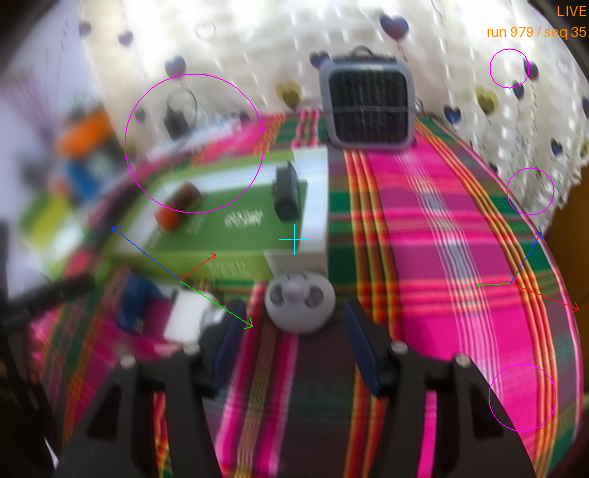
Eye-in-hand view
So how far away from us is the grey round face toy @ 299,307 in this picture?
about 13.0 centimeters
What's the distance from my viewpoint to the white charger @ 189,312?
about 13.9 centimeters
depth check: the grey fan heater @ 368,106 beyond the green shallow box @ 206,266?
yep
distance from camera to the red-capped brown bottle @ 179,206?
about 22.5 centimeters
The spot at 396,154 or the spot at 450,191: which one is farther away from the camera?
the spot at 396,154
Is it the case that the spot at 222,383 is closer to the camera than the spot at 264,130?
yep
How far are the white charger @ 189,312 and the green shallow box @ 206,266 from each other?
about 3.9 centimeters
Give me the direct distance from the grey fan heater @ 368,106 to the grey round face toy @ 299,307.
about 23.5 centimeters
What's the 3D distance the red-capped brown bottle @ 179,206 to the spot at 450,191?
about 29.8 centimeters
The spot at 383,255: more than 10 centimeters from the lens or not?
yep
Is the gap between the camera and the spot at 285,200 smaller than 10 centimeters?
nope
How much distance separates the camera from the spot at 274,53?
about 35.8 centimeters
